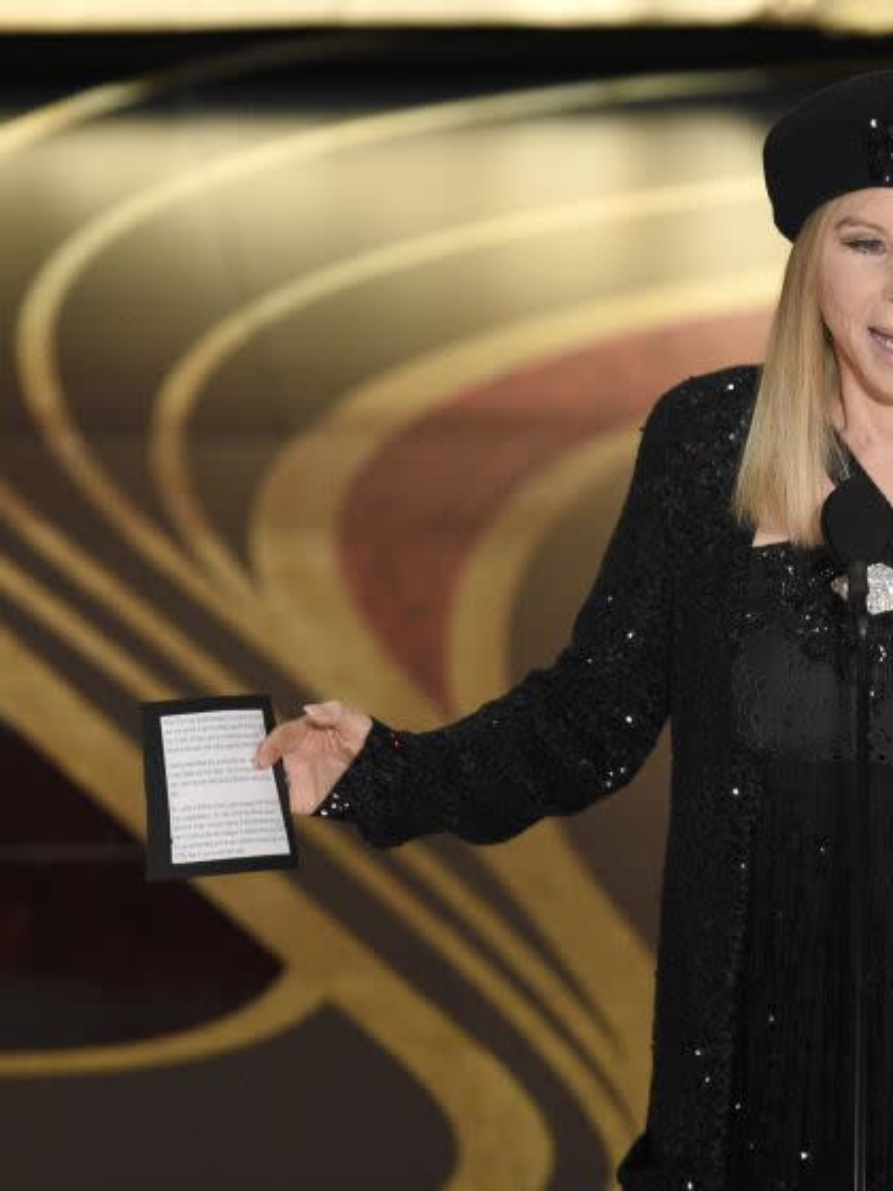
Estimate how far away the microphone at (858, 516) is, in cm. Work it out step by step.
Opposite edges: (858, 474), (858, 566)
Real size across the line of sight ≈ 7.5 cm
Size in pixels = 566 - 474 = 92 px
Focal length ≈ 16560 px
Distance from the camera = focal length * real size / size in pixels = 16560 * 7.5 / 92 = 1350.0 cm
